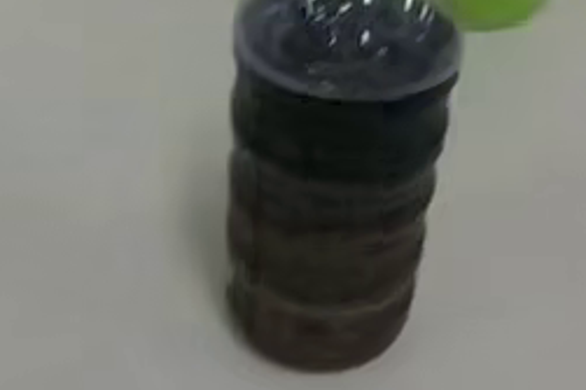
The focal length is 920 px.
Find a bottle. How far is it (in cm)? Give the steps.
Location: (342, 101)
Opposite edges: (234, 84), (451, 93)
Size in the image = sqrt((451 - 234)^2 + (93 - 84)^2) = 217 px
True size: about 6.3 cm
Depth = focal length * true size / size in the image = 920 * 6.3 / 217 = 26.7 cm
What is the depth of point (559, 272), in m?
0.367
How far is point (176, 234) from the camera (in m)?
0.367
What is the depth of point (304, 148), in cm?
25.9
